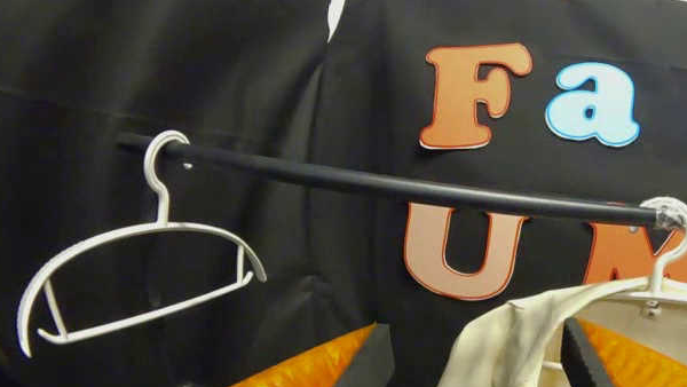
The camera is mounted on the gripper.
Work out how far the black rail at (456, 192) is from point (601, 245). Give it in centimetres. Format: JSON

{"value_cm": 58.1}

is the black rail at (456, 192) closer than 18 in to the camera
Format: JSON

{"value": true}

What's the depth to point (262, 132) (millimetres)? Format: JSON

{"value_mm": 951}

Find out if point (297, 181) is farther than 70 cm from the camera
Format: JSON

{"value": false}

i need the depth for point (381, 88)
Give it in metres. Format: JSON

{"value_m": 1.004}

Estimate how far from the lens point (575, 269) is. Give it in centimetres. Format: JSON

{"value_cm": 65.3}

